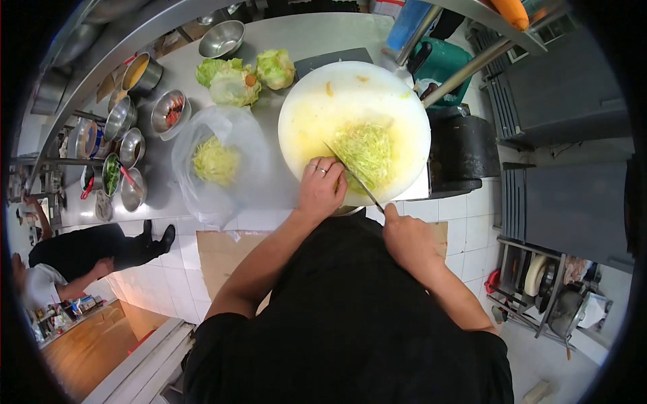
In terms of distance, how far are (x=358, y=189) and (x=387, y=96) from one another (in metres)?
0.244

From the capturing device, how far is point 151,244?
1214 mm

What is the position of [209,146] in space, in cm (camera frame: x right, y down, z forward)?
(-33.2, -17.5, 51.8)

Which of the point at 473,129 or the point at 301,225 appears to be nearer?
the point at 301,225

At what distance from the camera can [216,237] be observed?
54.05 inches

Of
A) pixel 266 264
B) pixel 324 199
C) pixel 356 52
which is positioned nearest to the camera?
pixel 266 264

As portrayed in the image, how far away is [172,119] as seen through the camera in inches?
19.50

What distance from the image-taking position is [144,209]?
0.533 meters

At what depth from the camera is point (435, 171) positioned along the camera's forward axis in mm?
830

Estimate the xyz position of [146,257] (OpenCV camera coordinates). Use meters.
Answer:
(-1.399, 0.397, 1.145)

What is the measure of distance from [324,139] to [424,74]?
560mm

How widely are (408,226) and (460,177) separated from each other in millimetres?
433

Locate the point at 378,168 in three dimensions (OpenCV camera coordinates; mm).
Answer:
(115, -82, 426)

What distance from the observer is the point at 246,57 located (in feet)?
1.739

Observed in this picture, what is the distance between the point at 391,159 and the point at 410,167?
49 mm

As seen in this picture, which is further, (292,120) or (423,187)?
(423,187)

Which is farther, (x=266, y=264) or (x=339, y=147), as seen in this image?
(x=339, y=147)

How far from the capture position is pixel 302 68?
487 mm

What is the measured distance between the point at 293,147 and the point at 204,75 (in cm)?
37.5

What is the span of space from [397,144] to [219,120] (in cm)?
41.8

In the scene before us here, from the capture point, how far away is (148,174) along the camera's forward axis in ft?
1.741

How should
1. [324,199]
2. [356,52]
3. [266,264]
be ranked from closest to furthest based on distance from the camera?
[266,264] < [324,199] < [356,52]

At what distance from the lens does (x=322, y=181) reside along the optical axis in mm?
397
